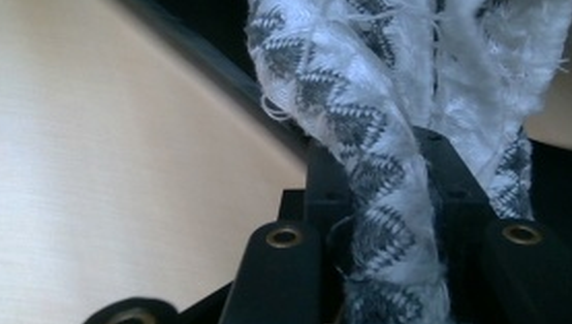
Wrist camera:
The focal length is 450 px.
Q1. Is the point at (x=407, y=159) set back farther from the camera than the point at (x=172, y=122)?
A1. no

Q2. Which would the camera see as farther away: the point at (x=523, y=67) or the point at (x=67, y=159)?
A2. point at (x=67, y=159)

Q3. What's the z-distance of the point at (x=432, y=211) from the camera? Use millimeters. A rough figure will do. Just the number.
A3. 74

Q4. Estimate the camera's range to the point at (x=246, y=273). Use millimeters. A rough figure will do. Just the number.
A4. 64

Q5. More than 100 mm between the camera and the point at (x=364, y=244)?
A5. no

